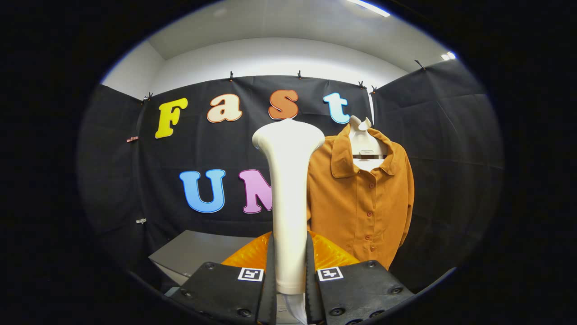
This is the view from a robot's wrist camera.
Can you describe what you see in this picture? A gripper holds a white handheld object with a flared head in front of an orange-brown button-up shirt, with colourful letters on a black curtain behind.
Of the spot at column 171, row 133 and the spot at column 330, row 204, which one is farther from the camera? The spot at column 171, row 133.
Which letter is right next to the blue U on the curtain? A purple letter
Work out whether the point at column 198, row 253 or the steamer at column 288, row 180 is the more distant one. The point at column 198, row 253.
How far does the spot at column 222, row 150 lie from the point of view of this shot? (Unit: mm) 839 mm.
closest to cam between the orange shirt at column 360, row 203 and the spot at column 240, row 136? The orange shirt at column 360, row 203.
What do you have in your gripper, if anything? A white handheld object resembling a garment steamer
